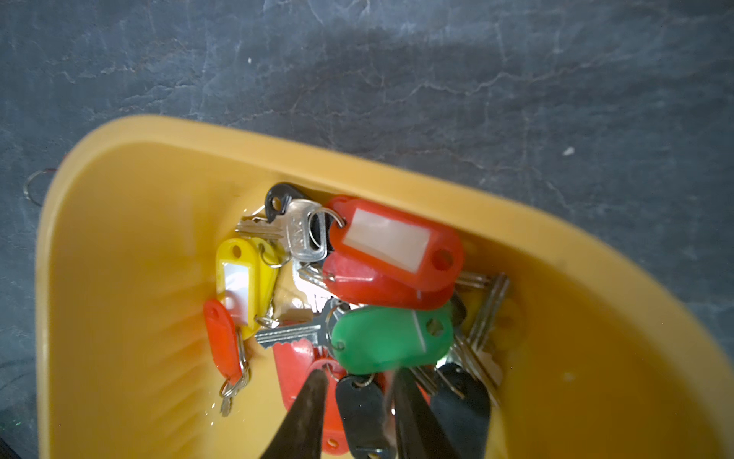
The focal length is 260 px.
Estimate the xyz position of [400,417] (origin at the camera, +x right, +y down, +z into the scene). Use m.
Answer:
(0.013, 0.056, 0.082)

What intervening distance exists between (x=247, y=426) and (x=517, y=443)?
13.6 cm

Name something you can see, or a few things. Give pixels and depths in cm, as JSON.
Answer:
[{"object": "black tag", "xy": [360, 414], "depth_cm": 10.8}]

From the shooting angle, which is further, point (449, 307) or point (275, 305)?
point (275, 305)

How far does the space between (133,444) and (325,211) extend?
136 mm

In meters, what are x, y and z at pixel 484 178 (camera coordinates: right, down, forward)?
(0.048, -0.018, 0.098)

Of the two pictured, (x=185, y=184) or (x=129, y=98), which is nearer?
(x=185, y=184)

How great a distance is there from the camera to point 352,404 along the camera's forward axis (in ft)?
0.35

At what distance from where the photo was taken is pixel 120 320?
100mm

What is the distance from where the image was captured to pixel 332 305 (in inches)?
4.42

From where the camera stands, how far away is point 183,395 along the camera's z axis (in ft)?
0.45

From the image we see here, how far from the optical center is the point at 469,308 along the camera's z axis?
9.8cm

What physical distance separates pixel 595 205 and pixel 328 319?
108 millimetres

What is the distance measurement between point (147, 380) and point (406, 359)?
118mm

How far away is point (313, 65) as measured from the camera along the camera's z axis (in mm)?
113

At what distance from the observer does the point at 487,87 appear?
0.09 metres

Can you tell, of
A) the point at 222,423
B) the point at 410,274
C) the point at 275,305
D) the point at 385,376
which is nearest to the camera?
the point at 410,274

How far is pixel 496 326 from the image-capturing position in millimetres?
96
